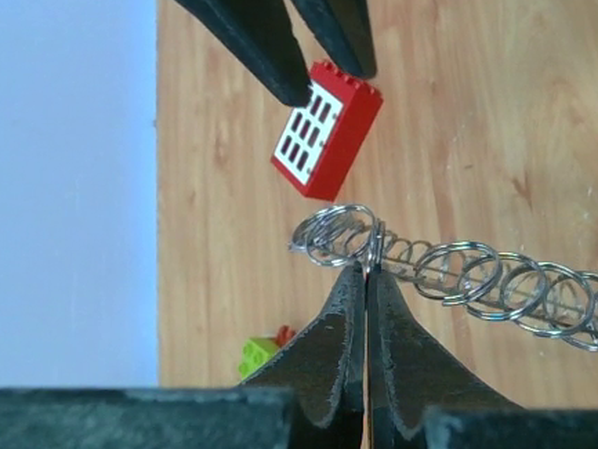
<question>In terms of depth, which comes first from the camera: the spot at x=467, y=322 or the spot at x=264, y=183? Tell me briefly.</question>
<answer>The spot at x=467, y=322 is closer.</answer>
<question>Depth of the spot at x=36, y=104 from the viewer in centimetres? Tell me briefly.</question>
<answer>The depth is 73.8 centimeters.</answer>
<question>If you stretched a string from the spot at x=205, y=199 straight to the spot at x=467, y=322, how long would it be in centimetres? Tell me briefly.</question>
<answer>approx 37.1 centimeters</answer>
<question>The spot at x=339, y=387 or the spot at x=205, y=199, farther from camera? Tell me briefly.</question>
<answer>The spot at x=205, y=199 is farther.</answer>
<question>Estimate the camera's range to the spot at x=20, y=187. Measure in centimetres. Tell me briefly.</question>
<answer>70.3 centimeters or so.</answer>
<question>the depth at the spot at x=206, y=191 in centimetres? Tell me briefly.</question>
<answer>About 67.4 centimeters.</answer>
<question>If you measured straight from the spot at x=206, y=191 to the spot at x=36, y=104 with a ruler, what would you get in centimetres? Tell me briefly.</question>
<answer>roughly 23.9 centimeters</answer>
<question>Please estimate how far the spot at x=20, y=187 lies from the spot at x=264, y=183. Measure in centimetres. Tell me briefly.</question>
<answer>Best guess: 29.8 centimeters.</answer>
